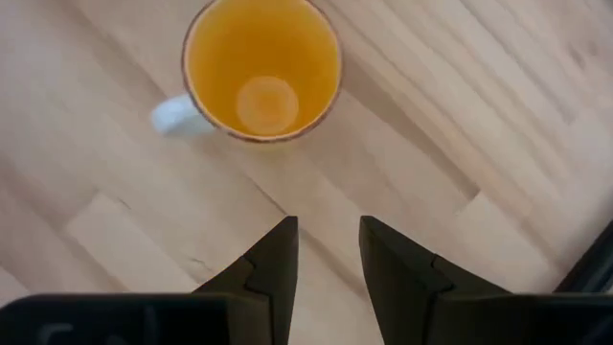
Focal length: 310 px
Projected onto the approach axis, the distance from the fingertips to the mug comes to eighteen centimetres.
Projected onto the approach axis, the distance from the fingertips to the pale handle comes to sixteen centimetres.
Aligning the claw with the pale handle in the tool frame takes twelve centimetres to the left and one centimetre up.
Per the wrist feed, pointing the jaws at the mug needs a move up.
